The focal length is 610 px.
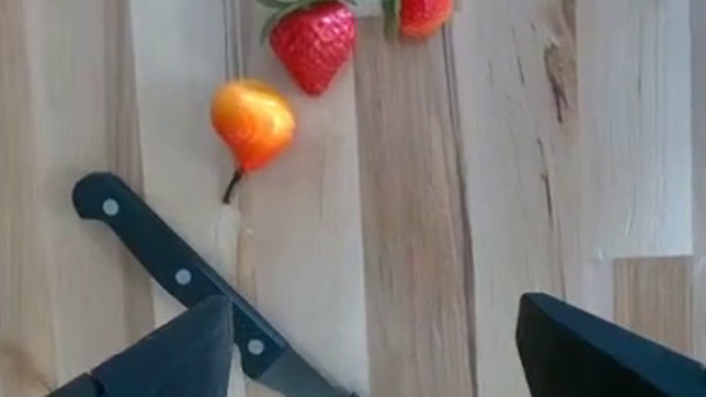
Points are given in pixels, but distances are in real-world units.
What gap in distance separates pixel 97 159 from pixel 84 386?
192 mm

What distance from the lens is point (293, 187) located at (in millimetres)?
242

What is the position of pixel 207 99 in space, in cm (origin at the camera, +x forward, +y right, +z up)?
(24.0, -5.8, 4.0)

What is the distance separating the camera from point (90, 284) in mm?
243

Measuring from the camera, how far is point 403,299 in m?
0.244

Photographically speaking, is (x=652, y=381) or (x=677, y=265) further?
(x=677, y=265)

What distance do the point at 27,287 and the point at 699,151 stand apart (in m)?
0.278

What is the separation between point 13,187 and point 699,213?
278mm

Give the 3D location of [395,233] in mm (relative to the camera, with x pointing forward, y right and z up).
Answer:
(243, 17, -14)

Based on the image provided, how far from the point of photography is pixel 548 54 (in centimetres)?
24.0

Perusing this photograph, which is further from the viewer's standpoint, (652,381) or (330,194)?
(330,194)

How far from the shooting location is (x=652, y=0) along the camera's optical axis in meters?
0.239

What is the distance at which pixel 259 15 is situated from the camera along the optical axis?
0.239 m

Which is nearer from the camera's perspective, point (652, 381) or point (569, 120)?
point (652, 381)

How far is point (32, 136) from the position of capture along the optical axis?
240 millimetres

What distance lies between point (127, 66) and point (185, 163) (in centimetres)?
4.5

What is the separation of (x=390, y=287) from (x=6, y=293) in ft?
0.524

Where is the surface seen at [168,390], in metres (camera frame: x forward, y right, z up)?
(0.070, -0.022, -0.023)

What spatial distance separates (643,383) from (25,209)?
241 mm

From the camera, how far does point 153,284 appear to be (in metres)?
0.243

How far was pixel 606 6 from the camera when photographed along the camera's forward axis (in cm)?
23.9
